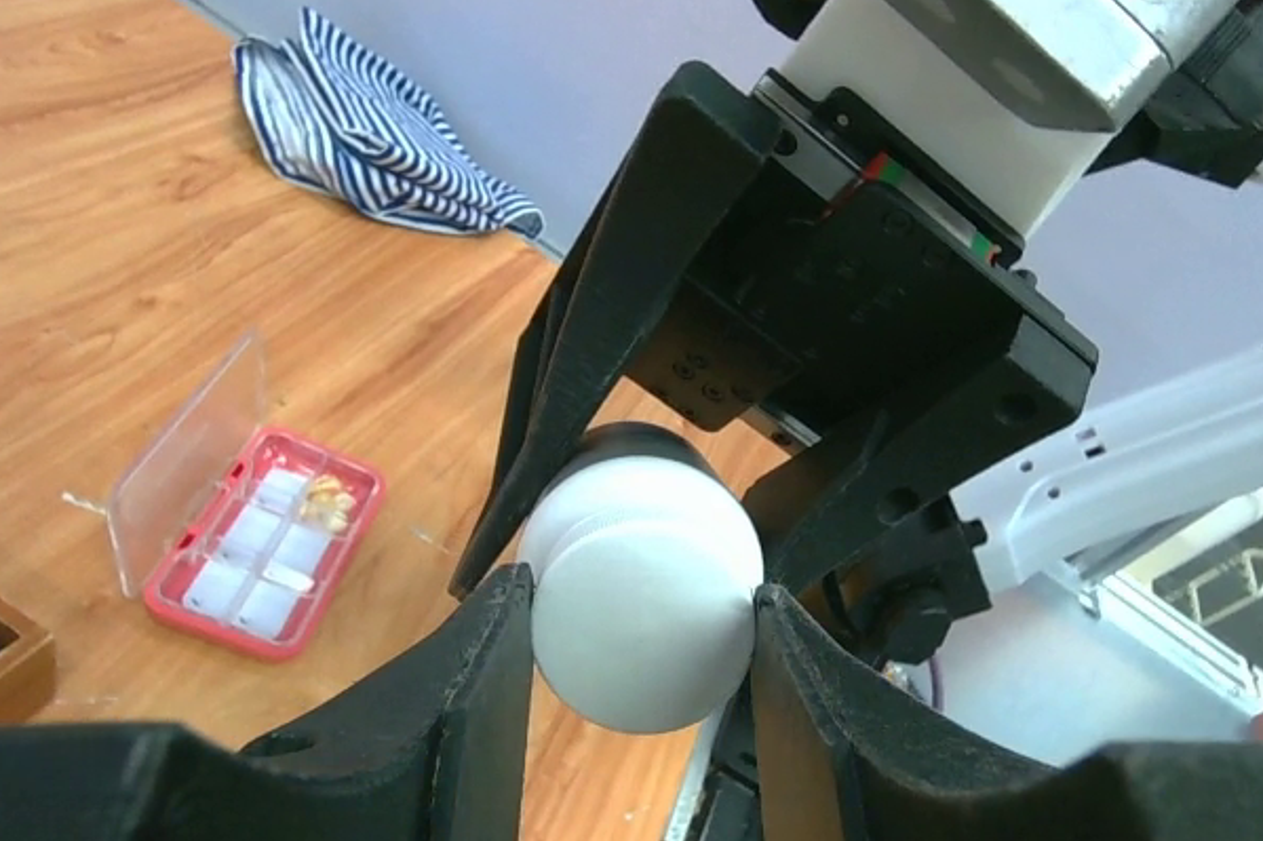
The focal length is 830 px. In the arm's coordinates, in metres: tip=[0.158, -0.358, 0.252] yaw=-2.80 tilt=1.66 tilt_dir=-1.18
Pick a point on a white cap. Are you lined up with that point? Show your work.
White cap: pixel (639, 549)
Going straight down, the gripper lands at: (652, 596)
Offset right in the picture ~ -0.009 m
Offset up in the picture ~ -0.003 m
Picture right, in the arm's axes = (cos(yaw), sin(yaw)) = (cos(-2.80), sin(-2.80)) = (-0.942, -0.335)
Picture up, in the arm's axes = (-sin(yaw), cos(yaw)) = (0.335, -0.942)
Move = offset right * picture right + offset up * picture up = -0.009 * (-0.942, -0.335) + (-0.003) * (0.335, -0.942) = (0.007, 0.006) m
Goal = tip + move = (0.158, -0.358) + (0.007, 0.006) = (0.165, -0.352) m
Length of the move = sqrt(0.007**2 + 0.006**2) = 0.009 m
Lined up (within 0.02 m)? 0.009 < 0.02, so yes
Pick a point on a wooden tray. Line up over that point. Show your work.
Wooden tray: pixel (13, 686)
Going straight down, the gripper lands at: (652, 596)
Offset right in the picture ~ -0.138 m
Offset up in the picture ~ 0.050 m, ignoring height (the point only appears below the landing spot because of the viewpoint)
Picture right, in the arm's axes = (cos(yaw), sin(yaw)) = (cos(-2.80), sin(-2.80)) = (-0.942, -0.335)
Picture up, in the arm's axes = (-sin(yaw), cos(yaw)) = (0.335, -0.942)
Move = offset right * picture right + offset up * picture up = -0.138 * (-0.942, -0.335) + 0.050 * (0.335, -0.942) = (0.147, -0.001) m
Goal = tip + move = (0.158, -0.358) + (0.147, -0.001) = (0.305, -0.359) m
Length of the move = sqrt(0.147**2 + (-0.001)**2) = 0.147 m
Lined up before moving (within 0.02 m)? 0.147 >= 0.02, so no
